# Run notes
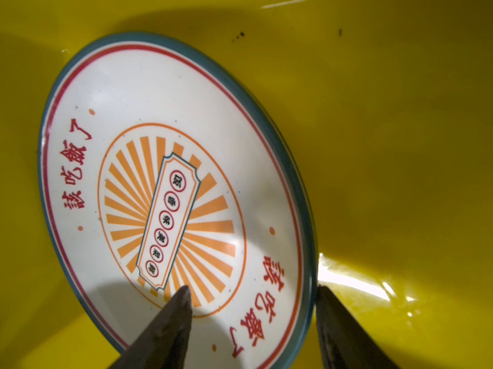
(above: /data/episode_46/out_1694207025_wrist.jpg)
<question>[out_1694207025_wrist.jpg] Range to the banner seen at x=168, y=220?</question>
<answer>Along the camera's viewing axis, the banner seen at x=168, y=220 is 134 millimetres out.</answer>
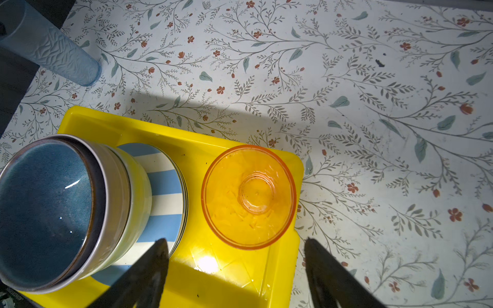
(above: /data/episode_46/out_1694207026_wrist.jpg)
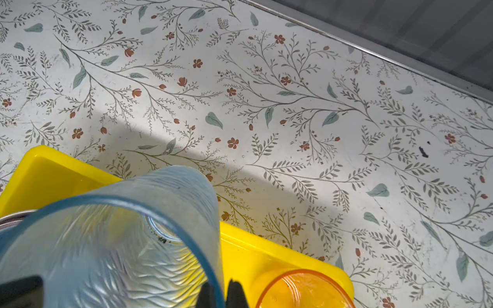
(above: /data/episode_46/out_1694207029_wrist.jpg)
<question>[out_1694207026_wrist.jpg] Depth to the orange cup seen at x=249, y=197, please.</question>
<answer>Measured from the camera, the orange cup seen at x=249, y=197 is 285 millimetres away.</answer>
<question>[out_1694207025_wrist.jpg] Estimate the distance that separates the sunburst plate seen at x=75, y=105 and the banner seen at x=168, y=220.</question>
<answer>The distance of the sunburst plate seen at x=75, y=105 from the banner seen at x=168, y=220 is about 87 millimetres.</answer>
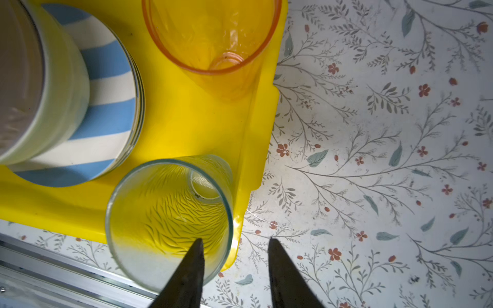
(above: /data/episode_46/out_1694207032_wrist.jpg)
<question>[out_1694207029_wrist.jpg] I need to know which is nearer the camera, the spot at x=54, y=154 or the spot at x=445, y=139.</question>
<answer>Comparing the spot at x=54, y=154 with the spot at x=445, y=139, the nearer to the camera is the spot at x=54, y=154.</answer>
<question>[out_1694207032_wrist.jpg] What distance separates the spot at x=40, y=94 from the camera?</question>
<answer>The spot at x=40, y=94 sits 136 millimetres from the camera.</answer>
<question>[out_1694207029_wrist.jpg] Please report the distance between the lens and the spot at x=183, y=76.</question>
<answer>The spot at x=183, y=76 appears at a camera distance of 418 millimetres.</answer>
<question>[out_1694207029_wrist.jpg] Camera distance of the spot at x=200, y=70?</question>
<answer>Looking through the camera, the spot at x=200, y=70 is about 423 millimetres away.</answer>
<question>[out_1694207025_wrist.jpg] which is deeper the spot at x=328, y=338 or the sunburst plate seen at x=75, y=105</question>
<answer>From the camera's viewpoint, the farther of the spot at x=328, y=338 and the sunburst plate seen at x=75, y=105 is the sunburst plate seen at x=75, y=105.</answer>
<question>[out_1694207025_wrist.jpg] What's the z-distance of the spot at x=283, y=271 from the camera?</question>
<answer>In camera coordinates, the spot at x=283, y=271 has a depth of 96 millimetres.</answer>
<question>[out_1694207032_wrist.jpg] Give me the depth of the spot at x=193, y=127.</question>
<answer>Seen from the camera, the spot at x=193, y=127 lies at a depth of 247 millimetres.</answer>
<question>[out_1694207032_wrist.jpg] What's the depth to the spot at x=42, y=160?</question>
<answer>As far as I can tell, the spot at x=42, y=160 is 214 millimetres from the camera.</answer>
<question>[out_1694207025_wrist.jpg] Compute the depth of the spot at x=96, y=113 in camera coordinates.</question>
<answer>The spot at x=96, y=113 lies at roughly 131 millimetres from the camera.</answer>
